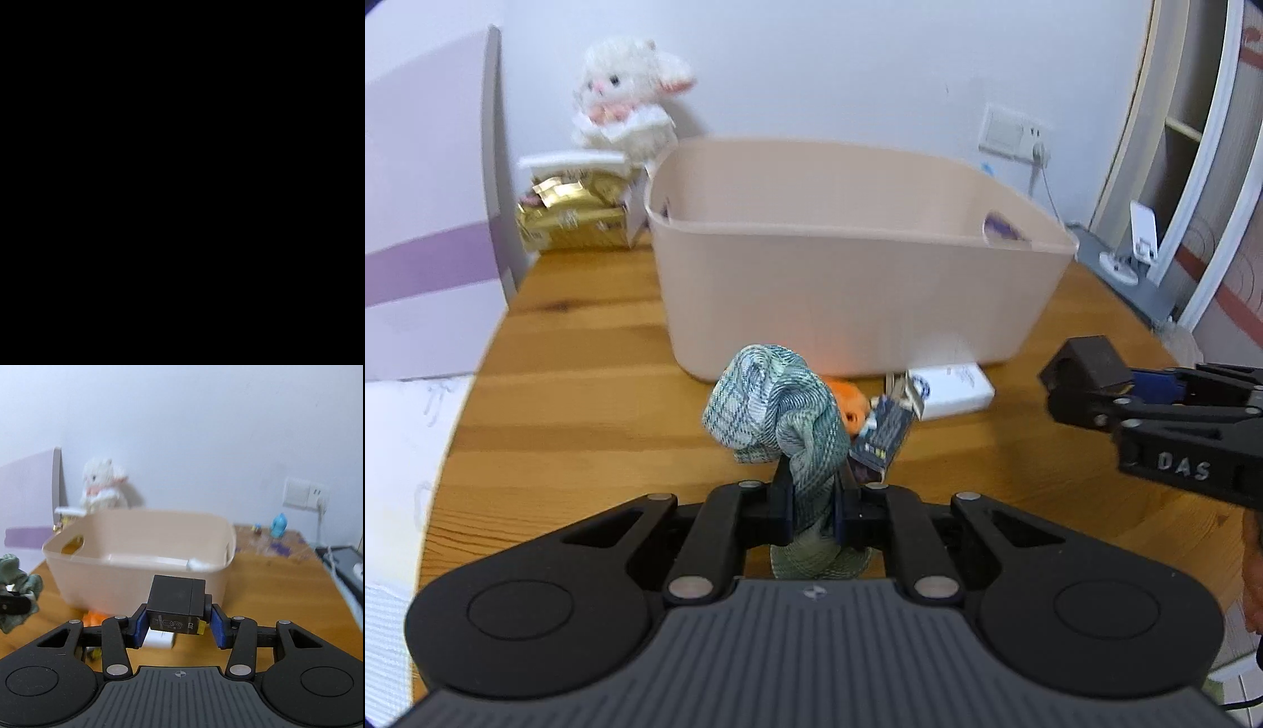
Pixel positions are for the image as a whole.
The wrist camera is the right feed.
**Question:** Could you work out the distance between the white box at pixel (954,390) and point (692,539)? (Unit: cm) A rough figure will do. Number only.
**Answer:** 23

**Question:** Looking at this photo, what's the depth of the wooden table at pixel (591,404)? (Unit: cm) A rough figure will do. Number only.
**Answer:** 25

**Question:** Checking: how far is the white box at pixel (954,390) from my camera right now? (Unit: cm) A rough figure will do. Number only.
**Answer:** 28

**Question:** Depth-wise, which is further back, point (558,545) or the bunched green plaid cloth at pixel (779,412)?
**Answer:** bunched green plaid cloth at pixel (779,412)

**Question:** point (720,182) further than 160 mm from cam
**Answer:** yes

